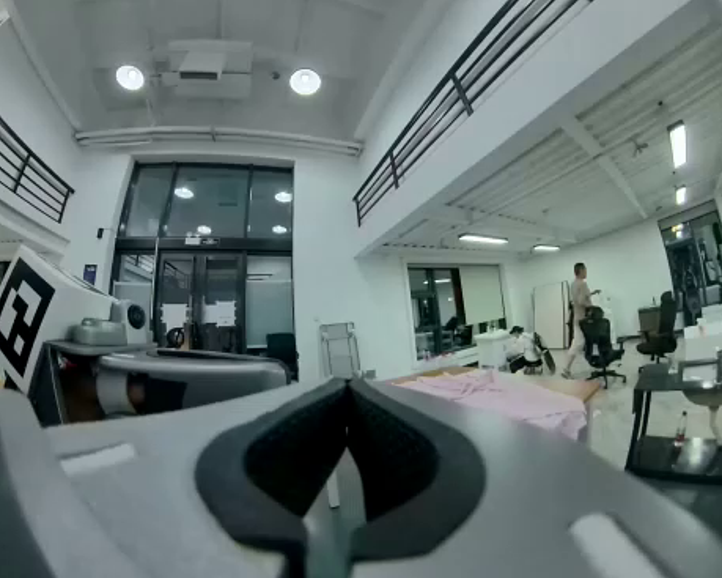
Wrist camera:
<question>How far does the camera sit from point (x=463, y=208)?</question>
<answer>I'd estimate 3.23 m.</answer>
<question>How far is it from point (x=401, y=334) over to point (x=214, y=328)?</question>
<answer>They're about 3.56 m apart.</answer>
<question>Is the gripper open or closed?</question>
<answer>The gripper appears to be closed, as its fingertips meet.</answer>
<question>Could you work out the distance between the shirt at (x=505, y=394) and point (x=463, y=208)?</question>
<answer>Roughly 2.98 m in a straight line.</answer>
<question>If you measured from the camera, would the shirt at (x=505, y=394) or point (x=345, y=111) be closer?</question>
<answer>The shirt at (x=505, y=394).</answer>
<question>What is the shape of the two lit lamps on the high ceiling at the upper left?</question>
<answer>Round.</answer>
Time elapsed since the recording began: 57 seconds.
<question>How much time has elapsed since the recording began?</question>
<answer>The elapsed time is 57 seconds.</answer>
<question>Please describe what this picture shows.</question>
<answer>The picture shows a wide-angle view past a dark gripper into a bright, high-ceilinged indoor space with white walls, railings, office chairs, a table with fabric on it, and people in the background.</answer>
